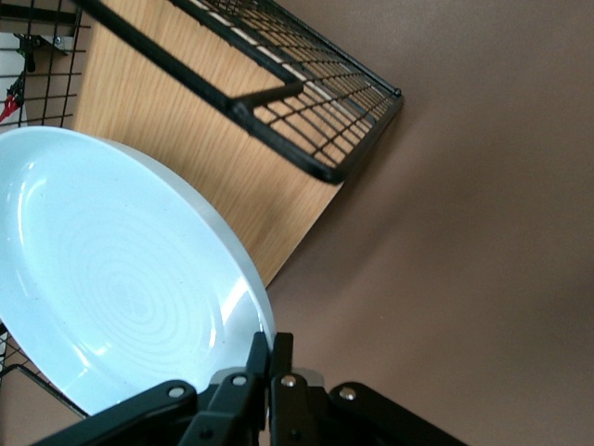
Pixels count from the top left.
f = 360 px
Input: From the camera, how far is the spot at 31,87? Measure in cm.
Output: 41.6cm
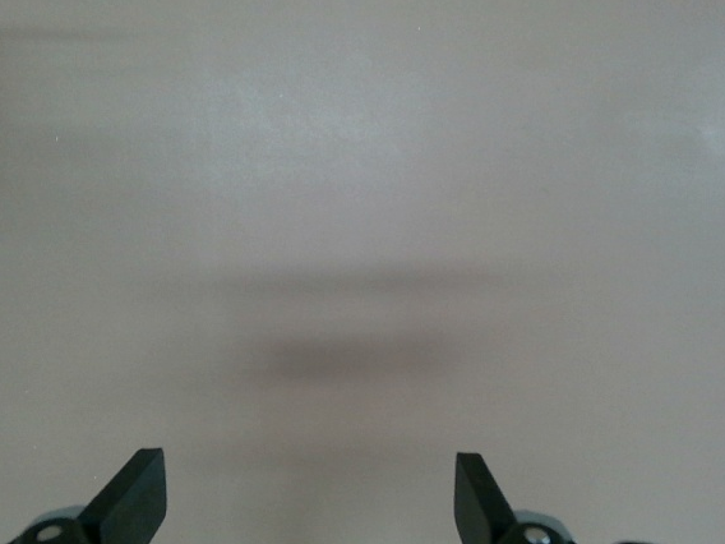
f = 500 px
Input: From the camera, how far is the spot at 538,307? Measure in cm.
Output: 58.6cm
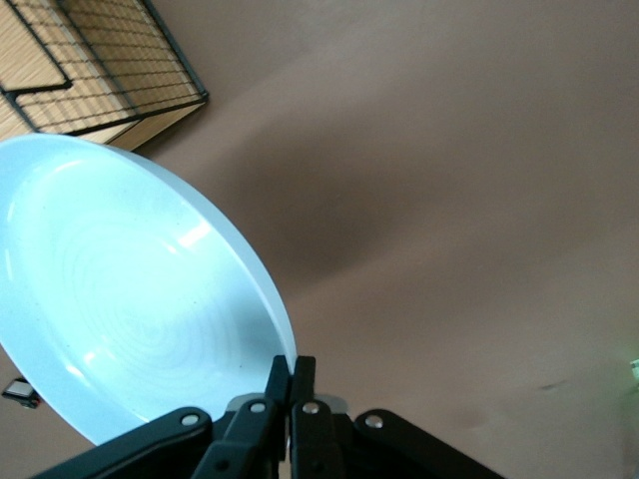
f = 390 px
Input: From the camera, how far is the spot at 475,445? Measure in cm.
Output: 64.4cm
